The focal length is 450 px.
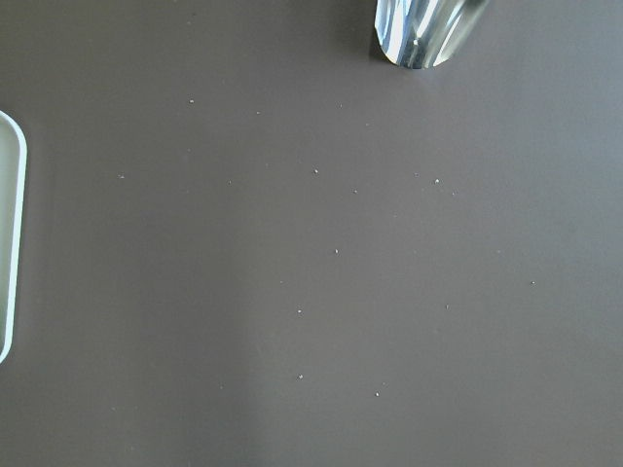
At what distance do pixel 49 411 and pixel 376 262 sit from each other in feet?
1.030

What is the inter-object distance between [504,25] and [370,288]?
0.261m

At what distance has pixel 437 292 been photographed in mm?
400

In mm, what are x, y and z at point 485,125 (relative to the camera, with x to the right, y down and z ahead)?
(153, -94, 400)

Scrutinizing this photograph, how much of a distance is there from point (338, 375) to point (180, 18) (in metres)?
0.343

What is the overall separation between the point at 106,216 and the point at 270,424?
0.232m

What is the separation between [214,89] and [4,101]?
0.183 meters

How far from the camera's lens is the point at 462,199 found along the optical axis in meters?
0.400

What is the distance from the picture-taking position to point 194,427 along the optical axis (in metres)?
0.394

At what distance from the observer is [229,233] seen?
15.56 inches

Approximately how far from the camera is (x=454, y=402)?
400 mm

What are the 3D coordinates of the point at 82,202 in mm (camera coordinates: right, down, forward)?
(-201, -25, 392)

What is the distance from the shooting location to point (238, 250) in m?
0.395

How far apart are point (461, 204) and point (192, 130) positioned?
24.7cm

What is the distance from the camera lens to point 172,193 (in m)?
0.394

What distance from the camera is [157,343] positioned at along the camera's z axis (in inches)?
15.49

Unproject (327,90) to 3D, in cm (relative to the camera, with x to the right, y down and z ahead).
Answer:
(1.3, -12.5, 39.7)

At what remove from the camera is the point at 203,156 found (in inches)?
15.54
